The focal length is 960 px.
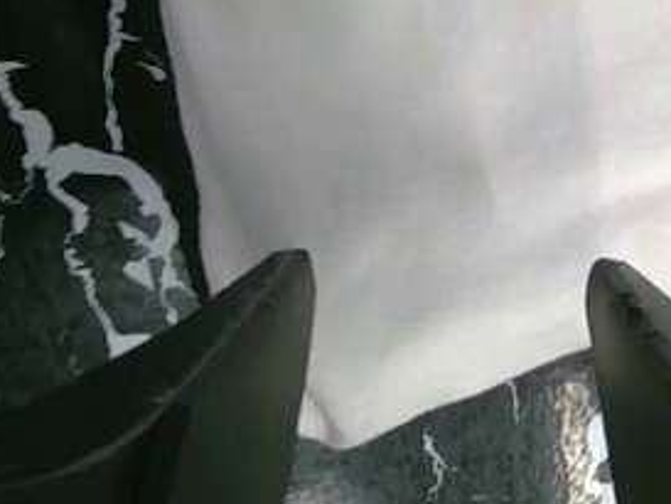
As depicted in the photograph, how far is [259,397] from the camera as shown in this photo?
0.113m

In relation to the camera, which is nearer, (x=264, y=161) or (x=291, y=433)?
(x=291, y=433)

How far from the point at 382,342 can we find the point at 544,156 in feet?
0.148

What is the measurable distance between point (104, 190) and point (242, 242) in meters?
0.026

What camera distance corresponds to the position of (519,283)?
18.3 centimetres

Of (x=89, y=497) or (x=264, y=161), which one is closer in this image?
(x=89, y=497)

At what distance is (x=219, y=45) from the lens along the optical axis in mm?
148

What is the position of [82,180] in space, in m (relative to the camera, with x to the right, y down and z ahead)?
(-0.043, -0.013, 0.171)

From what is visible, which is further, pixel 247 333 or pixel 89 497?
pixel 247 333

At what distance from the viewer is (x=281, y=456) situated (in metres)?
0.128

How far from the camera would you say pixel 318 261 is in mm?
167

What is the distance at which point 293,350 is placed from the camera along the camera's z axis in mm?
134

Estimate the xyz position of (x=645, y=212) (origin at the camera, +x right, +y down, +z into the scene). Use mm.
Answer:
(62, -8, 187)

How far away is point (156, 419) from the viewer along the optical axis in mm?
86

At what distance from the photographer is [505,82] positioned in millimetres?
162

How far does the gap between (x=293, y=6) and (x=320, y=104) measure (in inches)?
0.67

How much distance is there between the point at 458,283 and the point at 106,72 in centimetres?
7.2

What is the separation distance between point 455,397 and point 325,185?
0.056 m

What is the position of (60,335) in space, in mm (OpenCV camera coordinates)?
(-49, 14, 181)

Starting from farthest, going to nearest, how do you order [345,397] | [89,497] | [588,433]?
[588,433], [345,397], [89,497]

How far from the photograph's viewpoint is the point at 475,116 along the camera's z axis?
16.3 centimetres

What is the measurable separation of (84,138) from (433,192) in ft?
0.197

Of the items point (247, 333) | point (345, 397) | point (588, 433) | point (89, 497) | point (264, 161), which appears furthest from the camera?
point (588, 433)
